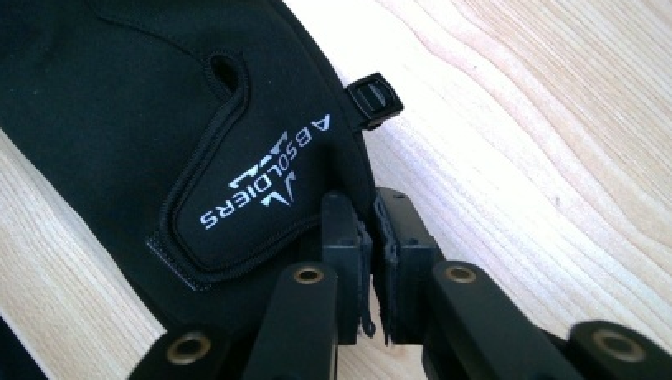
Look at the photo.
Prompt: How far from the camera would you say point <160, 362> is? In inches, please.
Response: ~2.0 in

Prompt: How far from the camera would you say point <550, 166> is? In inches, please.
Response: ~6.9 in

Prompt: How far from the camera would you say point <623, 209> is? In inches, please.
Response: ~6.8 in

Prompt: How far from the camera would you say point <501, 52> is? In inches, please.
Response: ~7.2 in

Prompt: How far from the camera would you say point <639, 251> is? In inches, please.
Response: ~6.7 in

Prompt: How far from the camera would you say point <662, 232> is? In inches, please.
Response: ~6.8 in

